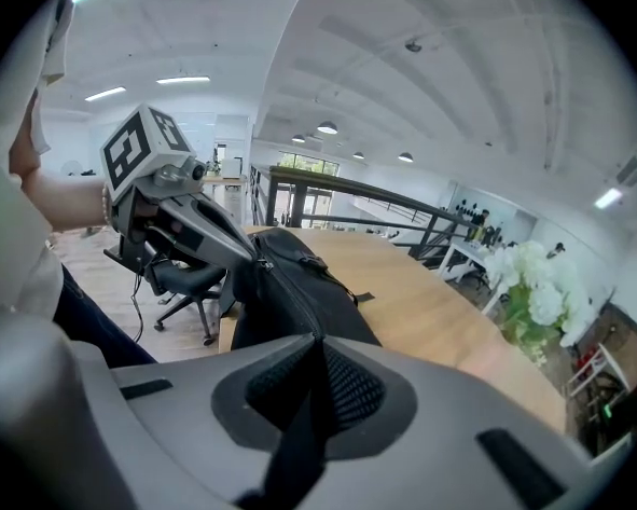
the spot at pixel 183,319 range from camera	94.3 centimetres
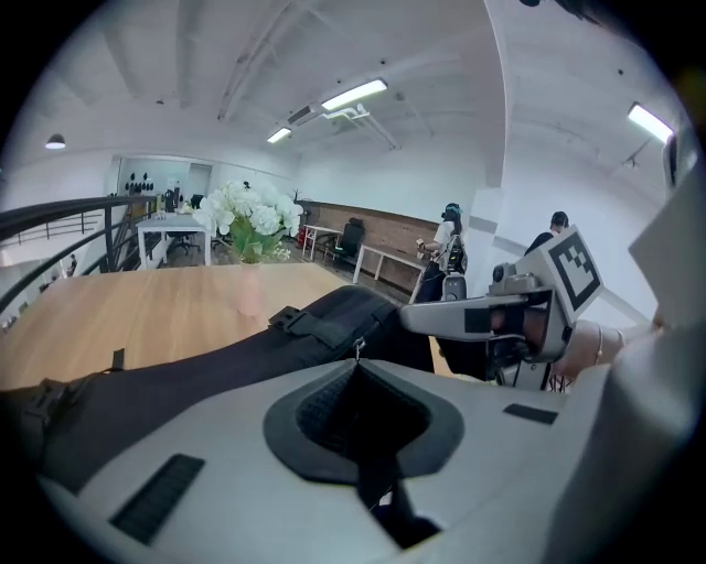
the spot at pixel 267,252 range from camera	28.4 centimetres
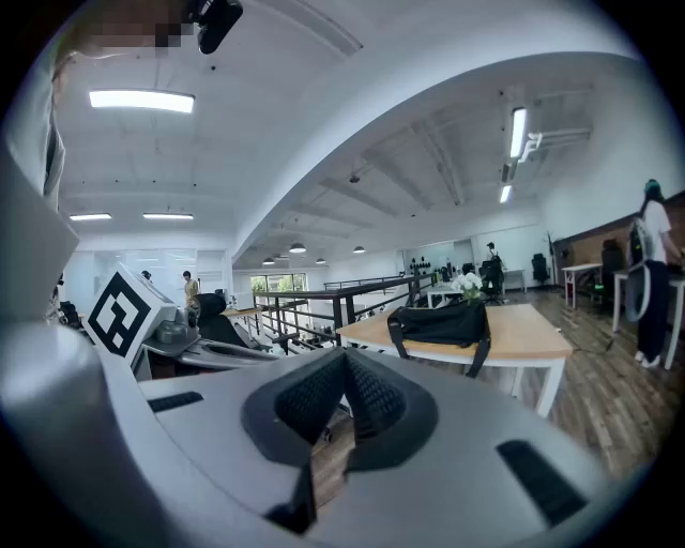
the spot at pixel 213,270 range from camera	415.8 centimetres
